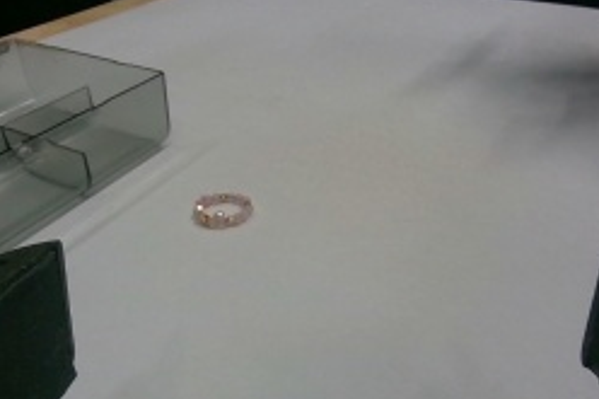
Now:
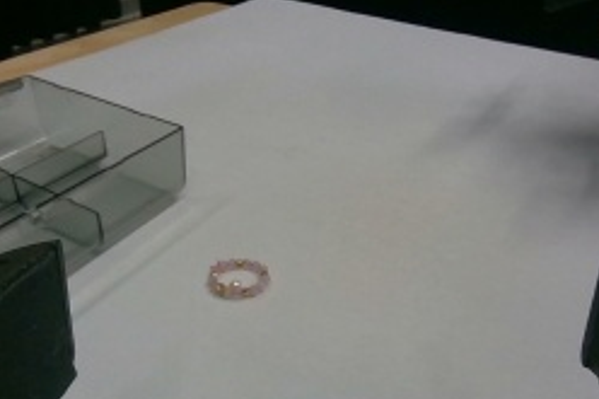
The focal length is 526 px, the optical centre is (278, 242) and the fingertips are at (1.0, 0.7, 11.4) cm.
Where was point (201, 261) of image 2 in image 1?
[186, 198]
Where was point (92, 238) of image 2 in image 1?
[81, 182]
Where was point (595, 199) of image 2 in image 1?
[573, 127]
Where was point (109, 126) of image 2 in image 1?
[93, 81]
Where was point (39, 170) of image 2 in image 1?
[28, 121]
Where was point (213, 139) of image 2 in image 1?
[197, 93]
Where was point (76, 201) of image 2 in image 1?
[62, 145]
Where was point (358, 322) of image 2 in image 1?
[340, 242]
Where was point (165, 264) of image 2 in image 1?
[152, 203]
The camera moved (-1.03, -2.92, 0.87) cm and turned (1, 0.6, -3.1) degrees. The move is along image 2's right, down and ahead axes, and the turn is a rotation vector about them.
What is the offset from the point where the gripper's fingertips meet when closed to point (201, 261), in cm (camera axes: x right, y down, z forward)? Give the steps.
In image 1: (186, 198)
Lens distortion: small
Corrected for the turn = (186, 198) rotated by (-1, -0.6, 3.1) degrees = (183, 202)
Disparity in y = 202 − 261 = -59 px
Pixels from centre = 202 − 242 = -40 px
Depth = (focal length × move down − pixels from centre × move ahead) ÷ disparity = (526 × (-2.92) − (-40) × 0.87) ÷ (-59) = (-1535.92 − (-34.8)) ÷ (-59) = -1501.12 ÷ (-59) = 25.4 cm
Right of the camera = (x − centre x) × depth ÷ focal length = (201 − 278) × 25.4 ÷ 526 = -3.7 cm
Down from the camera = (y − centre y) × depth ÷ focal length = (261 − 242) × 25.4 ÷ 526 = 0.9 cm
Offset = (right, down, depth) − fingertips = (-3.7, 0.9, 25.4) − (1.0, 0.7, 11.4) = (-4.7, 0.2, 14.0) cm
Between the fingers? no
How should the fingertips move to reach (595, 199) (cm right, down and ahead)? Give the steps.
In image 1: (573, 127)
Lens distortion: small
Corrected for the turn = (573, 127) rotated by (-1, -0.6, 3.1) degrees = (570, 153)
Disparity in y = 153 − 199 = -46 px
Pixels from centre = 153 − 242 = -89 px
Depth = (focal length × move down − pixels from centre × move ahead) ÷ disparity = (526 × (-2.92) − (-89) × 0.87) ÷ (-46) = (-1535.92 − (-77.43)) ÷ (-46) = -1458.49 ÷ (-46) = 31.7 cm
Right of the camera ≈ 19.3 cm
Down from the camera ≈ -2.6 cm
Offset = (right, down, depth) − fingertips = (19.3, -2.6, 31.7) − (1.0, 0.7, 11.4) = (18.3, -3.3, 20.3) cm
Between the fingers? no
